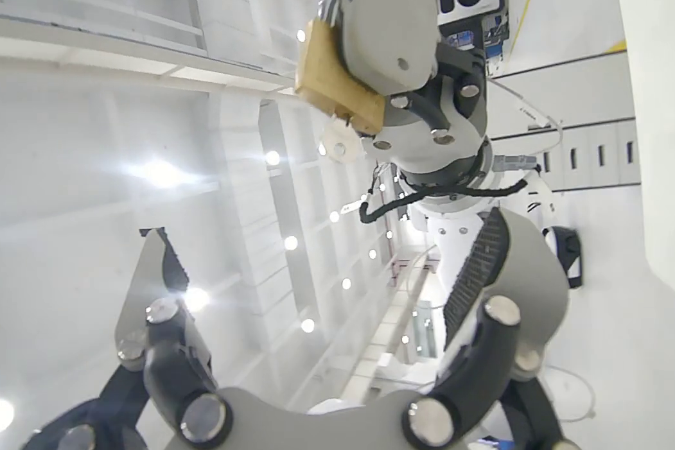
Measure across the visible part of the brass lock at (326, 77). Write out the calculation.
True span ≈ 5.6 cm
Edge pixels: (303, 45), (369, 134)
Span in the image = √((369 − 303)² + (134 − 45)²) = 111 px
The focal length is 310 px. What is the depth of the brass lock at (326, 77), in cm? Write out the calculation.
Distance = focal length × true span ÷ span in the image = 310 × 5.6 ÷ 111 = 15.6 cm
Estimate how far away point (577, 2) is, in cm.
214.9
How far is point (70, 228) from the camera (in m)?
2.807
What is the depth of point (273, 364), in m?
4.469
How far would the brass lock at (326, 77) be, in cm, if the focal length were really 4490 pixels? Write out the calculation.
Distance = focal length × true span ÷ span in the image = 4490 × 5.6 ÷ 111 = 226.5 cm
